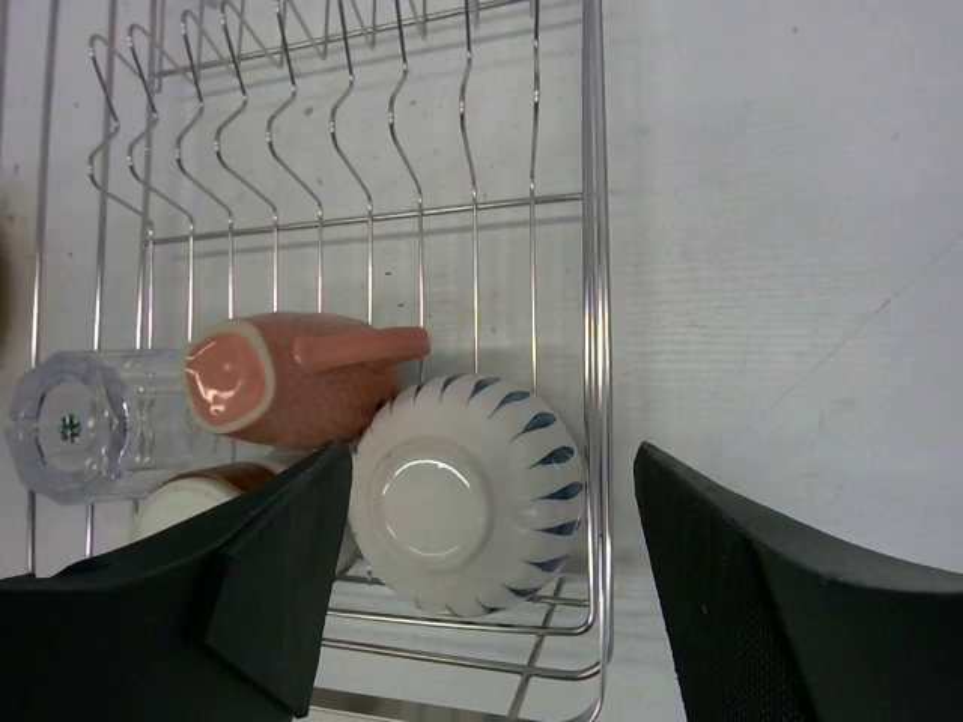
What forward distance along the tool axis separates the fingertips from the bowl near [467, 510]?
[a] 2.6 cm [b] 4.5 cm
[a] 2.6 cm

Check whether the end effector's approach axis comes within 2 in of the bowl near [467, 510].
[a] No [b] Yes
[a] No

